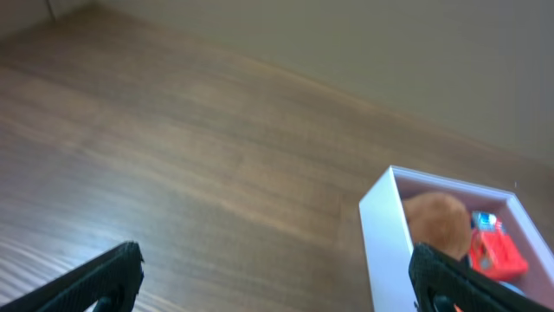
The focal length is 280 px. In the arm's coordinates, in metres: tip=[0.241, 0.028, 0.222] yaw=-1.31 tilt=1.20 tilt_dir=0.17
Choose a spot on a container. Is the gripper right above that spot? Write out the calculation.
Container: pixel (383, 234)
Spot straight below the gripper: below the picture
Error right in the picture ≈ 0.179 m
Error up in the picture ≈ 0.121 m
Picture right, in the arm's axes = (cos(yaw), sin(yaw)) = (cos(-1.31), sin(-1.31)) = (0.258, -0.966)
Picture up, in the arm's axes = (-sin(yaw), cos(yaw)) = (0.966, 0.258)
Move = error right * picture right + error up * picture up = 0.179 * (0.258, -0.966) + 0.121 * (0.966, 0.258) = (0.163, -0.142) m
New position = tip + move = (0.241, 0.028) + (0.163, -0.142) = (0.404, -0.114) m
Length of the move = sqrt(0.163^2 + (-0.142)^2) = 0.216 m
Lined up (within 0.02 m)? 0.216 >= 0.02, so no
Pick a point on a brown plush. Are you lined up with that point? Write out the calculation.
Brown plush: pixel (437, 218)
Spot straight below the gripper: below the picture
Error right in the picture ≈ 0.237 m
Error up in the picture ≈ 0.133 m
Picture right, in the arm's axes = (cos(yaw), sin(yaw)) = (cos(-1.31), sin(-1.31)) = (0.258, -0.966)
Picture up, in the arm's axes = (-sin(yaw), cos(yaw)) = (0.966, 0.258)
Move = error right * picture right + error up * picture up = 0.237 * (0.258, -0.966) + 0.133 * (0.966, 0.258) = (0.190, -0.195) m
New position = tip + move = (0.241, 0.028) + (0.190, -0.195) = (0.431, -0.167) m
Length of the move = sqrt(0.190^2 + (-0.195)^2) = 0.272 m
Lined up (within 0.02 m)? 0.272 >= 0.02, so no
